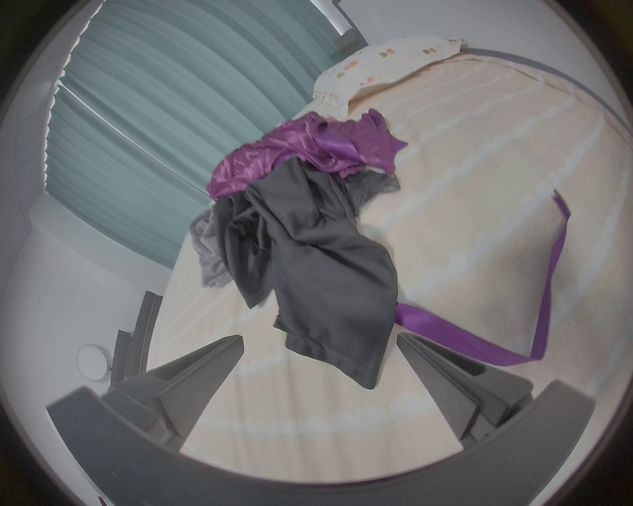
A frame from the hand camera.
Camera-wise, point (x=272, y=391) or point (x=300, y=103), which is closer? point (x=272, y=391)
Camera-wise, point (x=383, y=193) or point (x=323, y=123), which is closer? point (x=383, y=193)
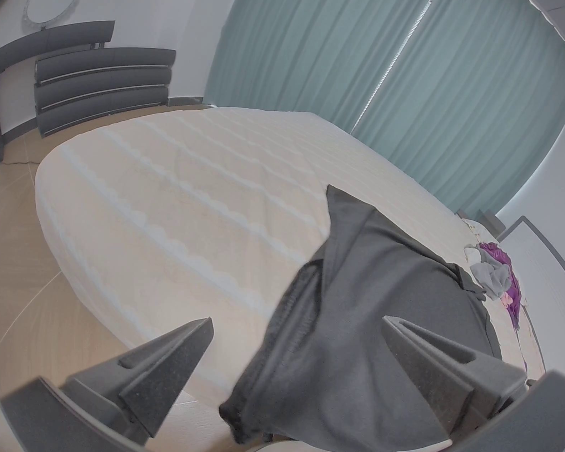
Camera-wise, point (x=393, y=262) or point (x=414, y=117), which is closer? point (x=393, y=262)
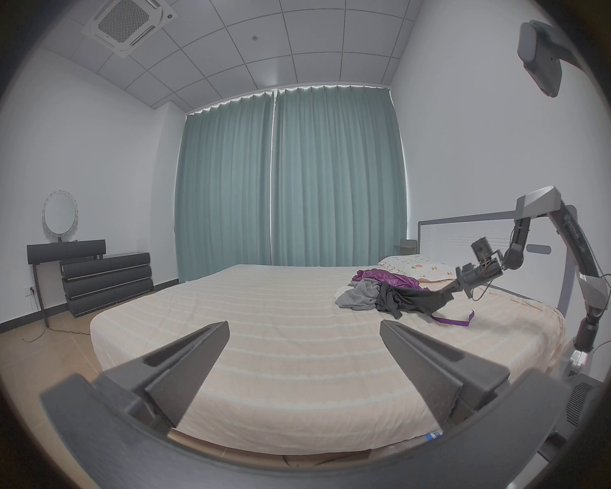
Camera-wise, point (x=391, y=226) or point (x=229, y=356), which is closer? point (x=229, y=356)
